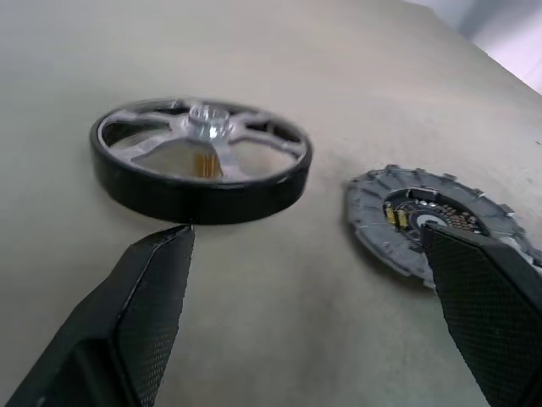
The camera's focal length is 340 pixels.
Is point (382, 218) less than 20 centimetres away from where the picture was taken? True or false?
True

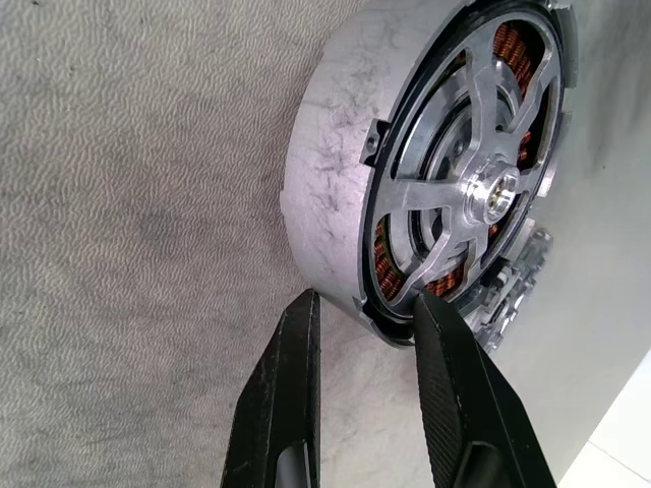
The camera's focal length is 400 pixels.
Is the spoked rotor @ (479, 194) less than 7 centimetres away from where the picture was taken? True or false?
False

